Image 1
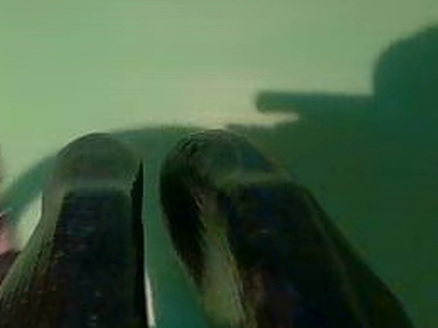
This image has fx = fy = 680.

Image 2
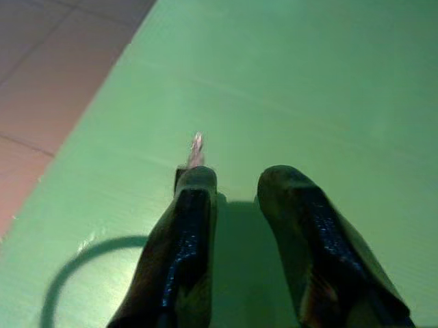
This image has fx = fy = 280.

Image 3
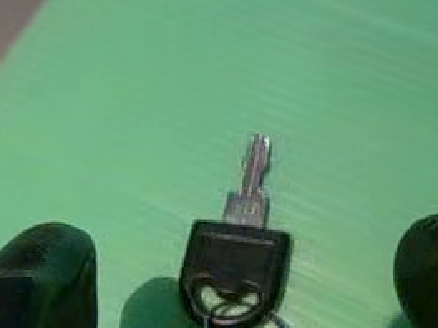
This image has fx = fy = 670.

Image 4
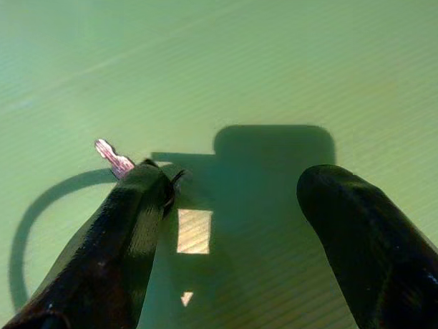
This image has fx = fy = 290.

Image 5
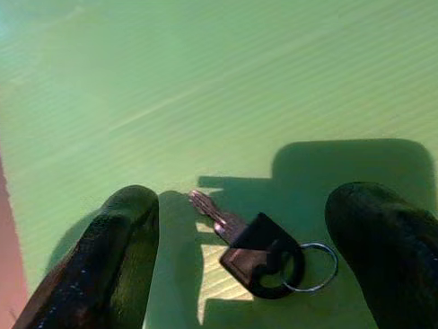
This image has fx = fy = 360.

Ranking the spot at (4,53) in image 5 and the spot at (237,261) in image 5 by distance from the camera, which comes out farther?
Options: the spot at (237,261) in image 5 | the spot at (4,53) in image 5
the spot at (4,53) in image 5
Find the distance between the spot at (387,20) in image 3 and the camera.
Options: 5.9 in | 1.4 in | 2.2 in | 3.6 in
5.9 in
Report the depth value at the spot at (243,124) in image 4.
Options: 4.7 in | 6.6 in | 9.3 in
4.7 in
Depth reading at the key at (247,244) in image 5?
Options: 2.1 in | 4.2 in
4.2 in
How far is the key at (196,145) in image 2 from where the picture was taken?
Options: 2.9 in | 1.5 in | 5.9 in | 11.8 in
5.9 in
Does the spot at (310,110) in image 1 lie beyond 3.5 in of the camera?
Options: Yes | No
Yes
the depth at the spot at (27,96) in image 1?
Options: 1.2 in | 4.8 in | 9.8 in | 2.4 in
4.8 in
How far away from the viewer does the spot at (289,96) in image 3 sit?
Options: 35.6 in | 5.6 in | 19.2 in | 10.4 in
5.6 in
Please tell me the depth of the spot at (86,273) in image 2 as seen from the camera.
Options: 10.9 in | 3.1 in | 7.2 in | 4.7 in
4.7 in
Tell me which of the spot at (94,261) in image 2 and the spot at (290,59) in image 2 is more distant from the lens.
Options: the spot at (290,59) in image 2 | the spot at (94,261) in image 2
the spot at (290,59) in image 2
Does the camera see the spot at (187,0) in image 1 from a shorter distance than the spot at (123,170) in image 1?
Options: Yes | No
No
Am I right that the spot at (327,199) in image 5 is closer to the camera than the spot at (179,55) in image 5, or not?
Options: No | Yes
Yes
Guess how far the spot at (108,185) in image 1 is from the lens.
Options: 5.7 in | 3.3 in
3.3 in
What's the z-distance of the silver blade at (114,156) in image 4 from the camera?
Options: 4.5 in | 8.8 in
4.5 in
